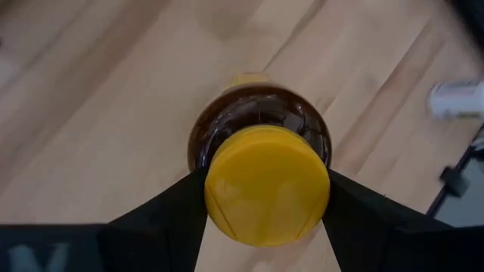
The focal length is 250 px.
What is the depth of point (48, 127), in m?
0.214
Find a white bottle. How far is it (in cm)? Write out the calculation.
Position in the image: (456, 98)
Edges: (456, 82), (456, 116)
Size in pixels = 116 - 82 = 34 px
Actual size ~ 4.5 cm
Depth = focal length * actual size / size in pixels = 250 * 4.5 / 34 = 33.1 cm
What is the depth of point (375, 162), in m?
0.330
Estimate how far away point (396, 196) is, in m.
0.348
